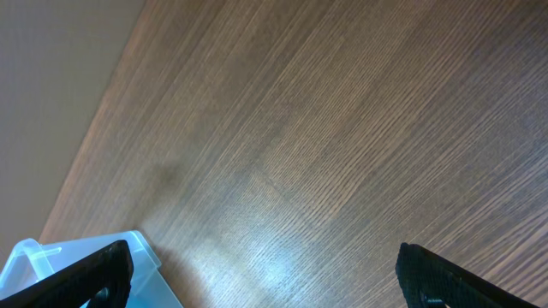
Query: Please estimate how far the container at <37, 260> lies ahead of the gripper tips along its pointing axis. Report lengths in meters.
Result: 0.138 meters
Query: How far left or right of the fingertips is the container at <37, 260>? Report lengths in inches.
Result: 9.5 inches left
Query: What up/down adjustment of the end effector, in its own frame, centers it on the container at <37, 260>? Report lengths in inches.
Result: 5.8 inches down
